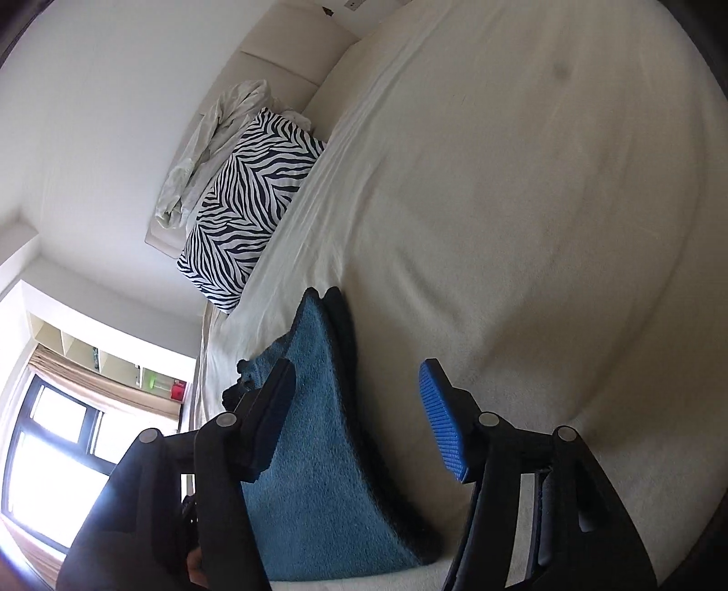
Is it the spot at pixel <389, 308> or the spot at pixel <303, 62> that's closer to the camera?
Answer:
spot at pixel <389, 308>
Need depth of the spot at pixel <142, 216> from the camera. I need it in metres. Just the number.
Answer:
1.5
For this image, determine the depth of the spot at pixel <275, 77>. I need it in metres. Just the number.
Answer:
1.2
